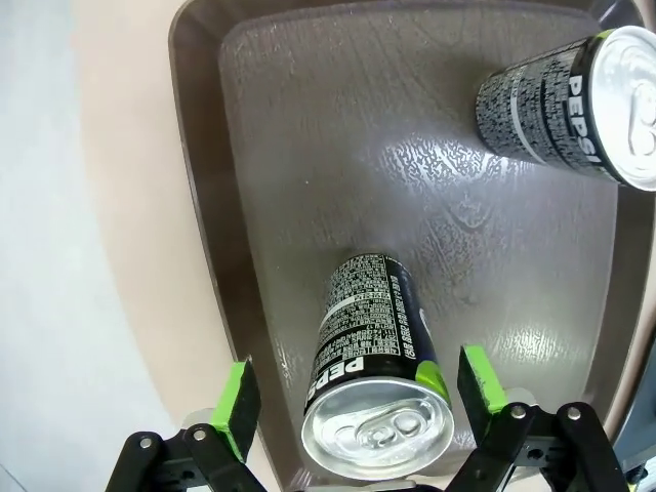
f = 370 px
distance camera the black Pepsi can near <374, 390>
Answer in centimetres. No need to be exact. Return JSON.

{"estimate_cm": 11}

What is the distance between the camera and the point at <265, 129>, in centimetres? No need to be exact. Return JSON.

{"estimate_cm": 20}

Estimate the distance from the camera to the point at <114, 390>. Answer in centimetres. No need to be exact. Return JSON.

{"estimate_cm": 27}

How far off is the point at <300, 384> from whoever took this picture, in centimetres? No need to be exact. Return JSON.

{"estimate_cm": 25}

